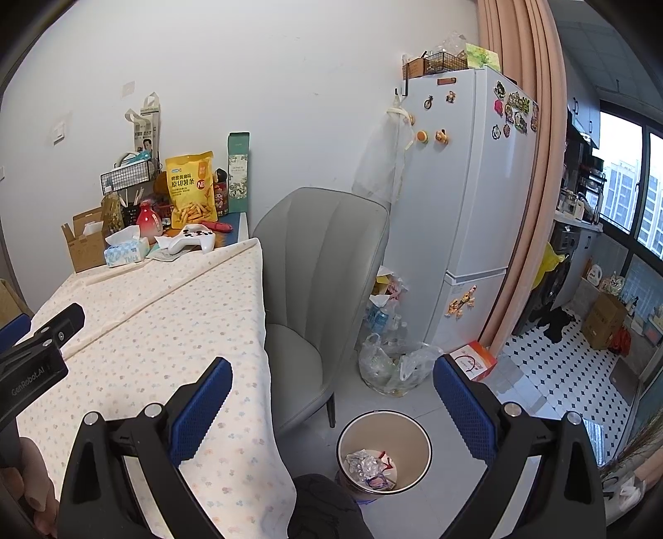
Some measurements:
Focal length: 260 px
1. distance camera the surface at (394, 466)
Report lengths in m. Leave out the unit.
0.663
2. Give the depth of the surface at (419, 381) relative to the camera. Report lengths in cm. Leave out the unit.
109.4
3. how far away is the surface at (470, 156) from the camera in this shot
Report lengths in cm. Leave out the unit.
73.0
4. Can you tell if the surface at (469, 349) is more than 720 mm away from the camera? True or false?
true
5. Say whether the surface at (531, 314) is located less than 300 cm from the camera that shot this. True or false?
true
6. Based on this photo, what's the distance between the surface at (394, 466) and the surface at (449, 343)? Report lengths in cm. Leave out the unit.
72.1
